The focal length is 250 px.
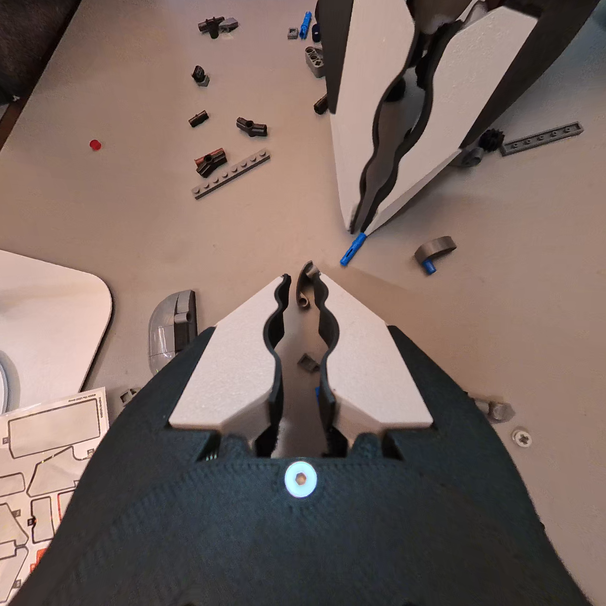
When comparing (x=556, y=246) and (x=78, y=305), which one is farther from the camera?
(x=78, y=305)

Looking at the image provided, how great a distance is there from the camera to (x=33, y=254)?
0.202 meters

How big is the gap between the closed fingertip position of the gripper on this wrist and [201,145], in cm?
14.6

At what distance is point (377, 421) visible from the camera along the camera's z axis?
0.207ft

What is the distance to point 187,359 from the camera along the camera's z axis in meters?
0.080

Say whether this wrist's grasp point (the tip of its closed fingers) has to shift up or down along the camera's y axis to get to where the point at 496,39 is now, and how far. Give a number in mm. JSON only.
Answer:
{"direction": "up", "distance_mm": 79}

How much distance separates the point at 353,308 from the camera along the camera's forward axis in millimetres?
104

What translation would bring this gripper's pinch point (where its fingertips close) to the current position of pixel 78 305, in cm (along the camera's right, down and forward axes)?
(-16.2, 1.7, 3.2)

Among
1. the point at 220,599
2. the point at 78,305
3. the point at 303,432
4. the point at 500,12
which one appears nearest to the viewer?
the point at 220,599

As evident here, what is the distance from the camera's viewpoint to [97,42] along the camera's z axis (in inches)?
9.68

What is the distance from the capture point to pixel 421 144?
0.386 feet

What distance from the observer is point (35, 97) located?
0.240 meters

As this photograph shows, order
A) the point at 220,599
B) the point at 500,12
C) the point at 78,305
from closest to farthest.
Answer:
1. the point at 220,599
2. the point at 500,12
3. the point at 78,305

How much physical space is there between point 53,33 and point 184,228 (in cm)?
27.3

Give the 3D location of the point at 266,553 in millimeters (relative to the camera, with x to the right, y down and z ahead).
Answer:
(-6, 40, 41)

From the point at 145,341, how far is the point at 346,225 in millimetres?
156

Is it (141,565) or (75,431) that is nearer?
(141,565)

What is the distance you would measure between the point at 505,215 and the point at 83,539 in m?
0.224

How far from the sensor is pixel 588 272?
0.147 metres

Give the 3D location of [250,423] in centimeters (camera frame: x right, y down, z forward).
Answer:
(-1.4, 3.2, 6.8)

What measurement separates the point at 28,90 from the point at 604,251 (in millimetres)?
485

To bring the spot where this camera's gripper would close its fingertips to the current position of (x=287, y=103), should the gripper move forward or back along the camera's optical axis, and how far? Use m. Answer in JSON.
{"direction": "forward", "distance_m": 0.049}

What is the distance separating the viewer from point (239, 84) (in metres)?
0.211

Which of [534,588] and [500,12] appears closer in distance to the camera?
[534,588]

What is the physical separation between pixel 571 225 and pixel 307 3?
27.3 centimetres

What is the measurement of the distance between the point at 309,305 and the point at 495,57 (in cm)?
13.4

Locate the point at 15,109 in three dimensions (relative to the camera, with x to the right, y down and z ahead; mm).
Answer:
(-273, -184, 242)
